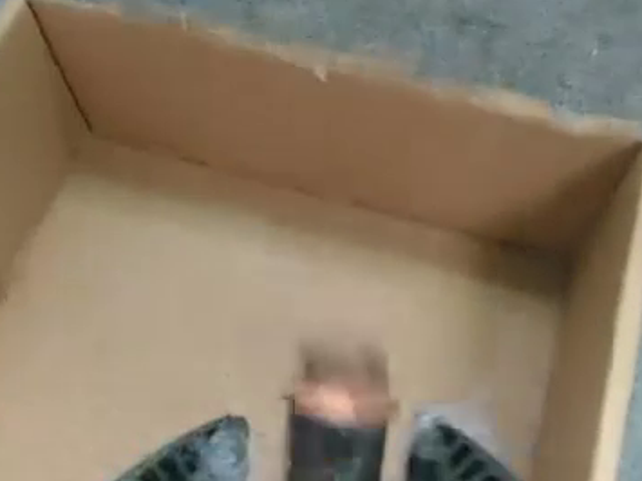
Seen from the camera, the cardboard box at (313, 120) lies at a depth of 8.0 in.
From where the picture was taken, the spot at pixel (214, 405) is about 7.7 in away.
From the viewpoint of this photo, the spot at pixel (207, 319) is 8.1 in away.
